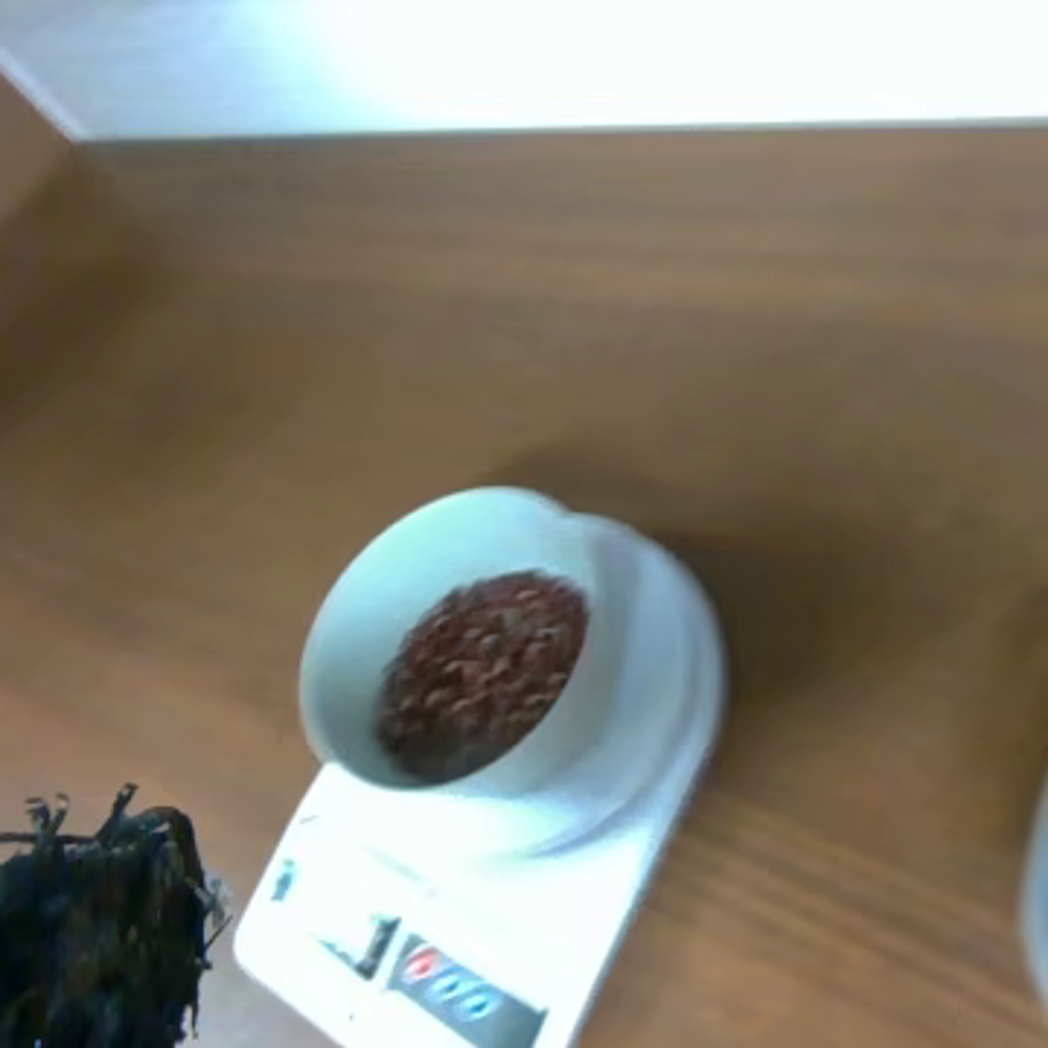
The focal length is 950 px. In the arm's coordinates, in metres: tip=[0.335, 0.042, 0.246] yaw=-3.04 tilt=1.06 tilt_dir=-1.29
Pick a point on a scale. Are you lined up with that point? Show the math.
Scale: at (432, 927)
Going straight down, the gripper lands: below the image
Error right in the image: about -0.169 m
Error up in the image: about 0.049 m
Image right, in the arm's axes = (cos(yaw), sin(yaw)) = (cos(-3.04), sin(-3.04)) = (-0.995, -0.101)
Image up, in the arm's axes = (-sin(yaw), cos(yaw)) = (0.101, -0.995)
Move = error right * image right + error up * image up = -0.169 * (-0.995, -0.101) + 0.049 * (0.101, -0.995) = (0.173, -0.032) m
New position = tip + move = (0.335, 0.042) + (0.173, -0.032) = (0.508, 0.010) m
Distance to move = sqrt(0.173^2 + (-0.032)^2) = 0.176 m
Lined up (within 0.02 m)? 0.176 >= 0.02, so no
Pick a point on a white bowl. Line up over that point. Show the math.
White bowl: at (484, 534)
Going straight down, the gripper lands: below the image
Error right in the image: about -0.139 m
Error up in the image: about 0.188 m
Image right, in the arm's axes = (cos(yaw), sin(yaw)) = (cos(-3.04), sin(-3.04)) = (-0.995, -0.101)
Image up, in the arm's axes = (-sin(yaw), cos(yaw)) = (0.101, -0.995)
Move = error right * image right + error up * image up = -0.139 * (-0.995, -0.101) + 0.188 * (0.101, -0.995) = (0.157, -0.173) m
New position = tip + move = (0.335, 0.042) + (0.157, -0.173) = (0.492, -0.131) m
Distance to move = sqrt(0.157^2 + (-0.173)^2) = 0.234 m
Lined up before the move (within 0.02 m)? 0.234 >= 0.02, so no
